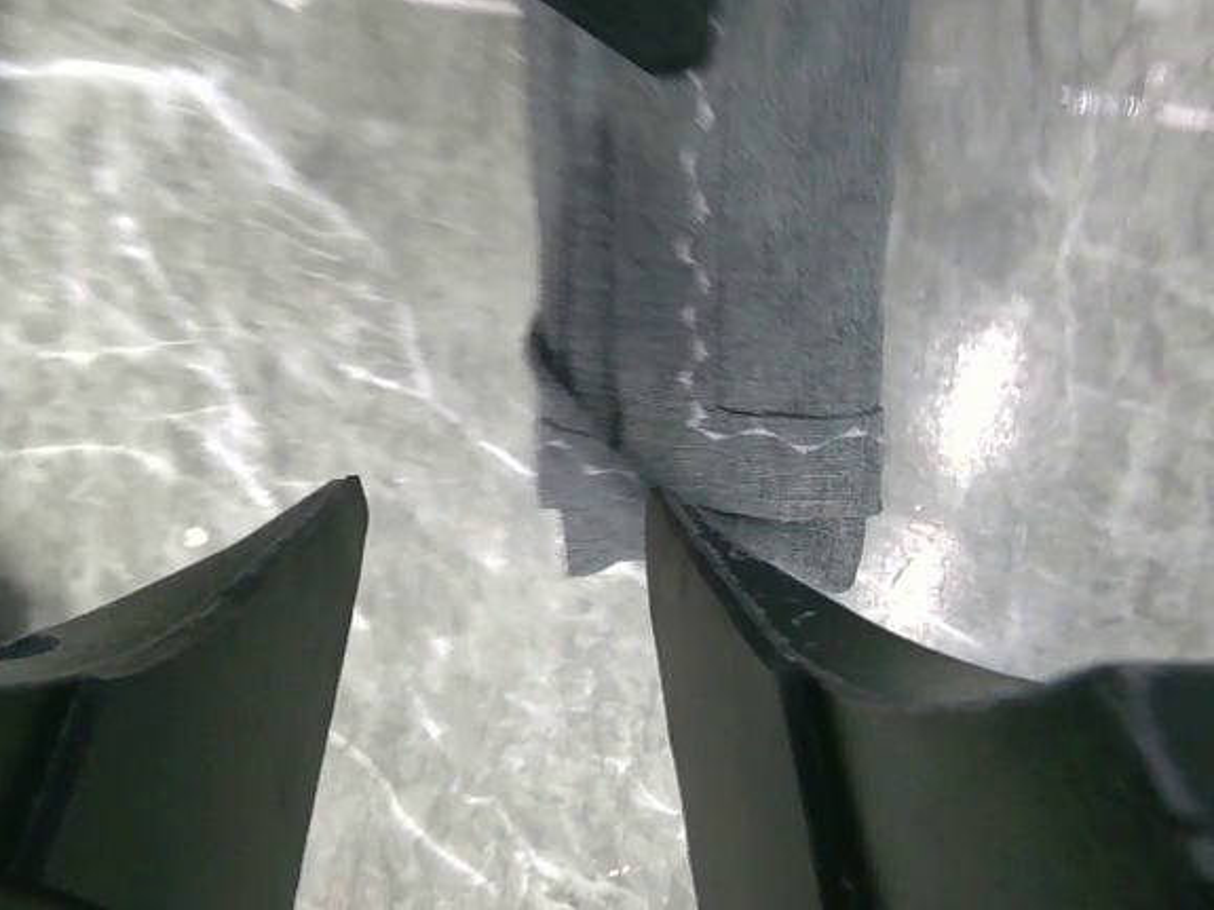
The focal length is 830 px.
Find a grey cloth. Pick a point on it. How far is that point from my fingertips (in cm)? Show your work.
Where the fingertips would meet: at (502, 507), depth ≈ 14.9 cm
Grey cloth: at (714, 201), depth ≈ 19.6 cm
Ahead = object depth - fingertip depth = 19.6 - 14.9 = 4.7 cm
Right of the fingertips ≈ 4.8 cm
Down from the fingertips ≈ -6.7 cm
Total distance = √(ahead² + right² + down²) = √(4.7² + 4.8² + (-6.7)²) = 9.5 cm
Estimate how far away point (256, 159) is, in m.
0.25
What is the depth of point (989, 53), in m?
0.20
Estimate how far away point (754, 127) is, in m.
0.19
